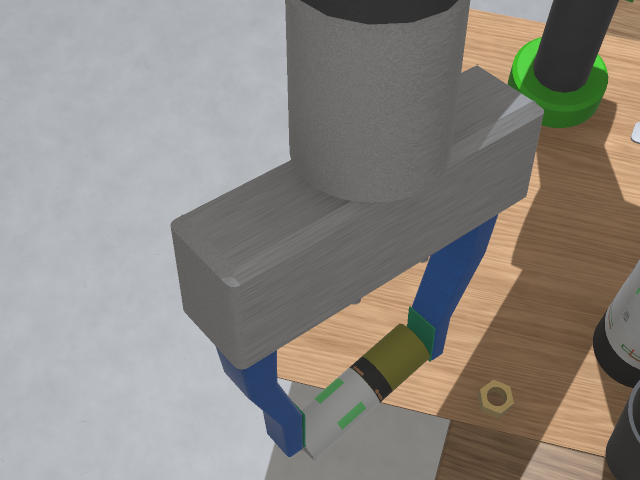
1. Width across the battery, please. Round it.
0.02 meters
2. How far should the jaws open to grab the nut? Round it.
0.03 meters
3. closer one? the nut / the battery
The battery
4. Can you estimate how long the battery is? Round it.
0.07 meters
